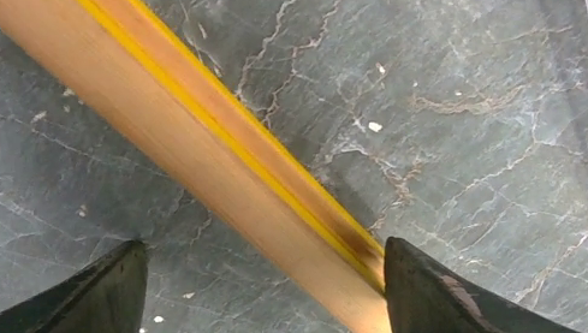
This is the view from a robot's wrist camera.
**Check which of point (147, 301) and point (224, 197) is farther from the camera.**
The more distant is point (147, 301).

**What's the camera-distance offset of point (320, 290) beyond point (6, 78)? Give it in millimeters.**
Estimated 28 millimetres.

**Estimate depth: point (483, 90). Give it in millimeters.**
It's roughly 141 millimetres from the lens.

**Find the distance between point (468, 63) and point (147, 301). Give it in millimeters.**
Looks like 115 millimetres.

